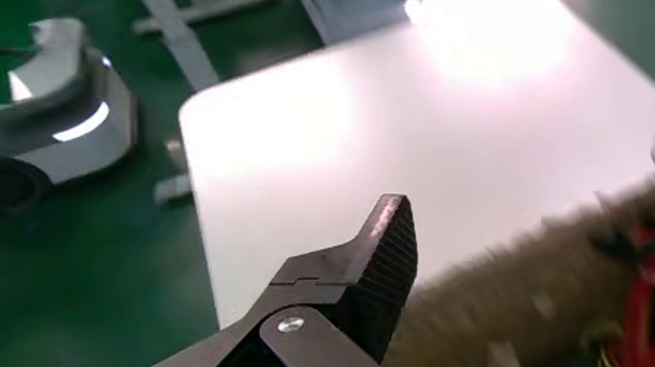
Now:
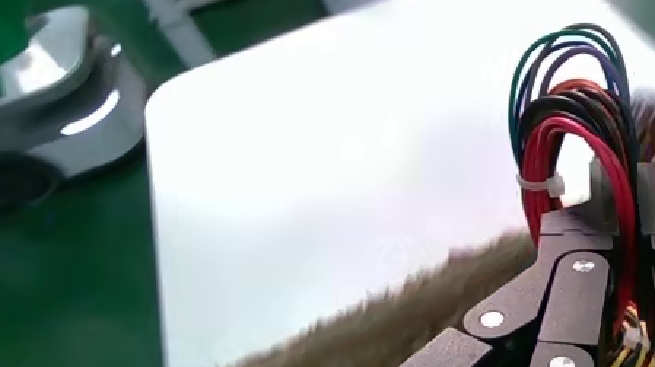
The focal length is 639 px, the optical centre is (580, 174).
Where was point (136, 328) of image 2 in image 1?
[123, 333]
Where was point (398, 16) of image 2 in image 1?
[414, 42]
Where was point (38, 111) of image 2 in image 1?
[30, 117]
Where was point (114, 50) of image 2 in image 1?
[104, 61]
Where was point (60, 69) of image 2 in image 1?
[58, 77]
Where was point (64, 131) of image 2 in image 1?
[58, 138]
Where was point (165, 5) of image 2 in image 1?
[172, 21]
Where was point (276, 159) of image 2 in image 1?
[309, 166]
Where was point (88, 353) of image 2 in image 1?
[73, 357]
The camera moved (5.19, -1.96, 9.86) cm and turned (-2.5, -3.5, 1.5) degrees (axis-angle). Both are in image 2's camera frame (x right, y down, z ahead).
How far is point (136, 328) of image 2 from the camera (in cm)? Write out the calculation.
Match in image 1: (123, 333)
Lens distortion: small
Corrected for the turn = (123, 333) rotated by (2.5, 3.5, -1.5) degrees = (187, 309)
Disparity in x = 187 - 136 = 51 px
Pixels from centre = 187 - 580 = -393 px
Depth = (focal length * move right - pixels from centre * move ahead) / disparity = (639 * 5.19 - (-393) * 9.86) / 51 = (3316.41 - (-3874.98)) / 51 = 7191.39 / 51 = 141.0 cm
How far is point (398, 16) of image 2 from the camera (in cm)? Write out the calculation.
Match in image 1: (414, 42)
Lens distortion: small
Corrected for the turn = (414, 42) rotated by (2.5, 3.5, -1.5) degrees = (450, 19)
Disparity in x = 450 - 398 = 52 px
Pixels from centre = 450 - 580 = -130 px
Depth = (focal length * move right - pixels from centre * move ahead) / disparity = (639 * 5.19 - (-130) * 9.86) / 52 = (3316.41 - (-1281.8)) / 52 = 4598.21 / 52 = 88.4 cm
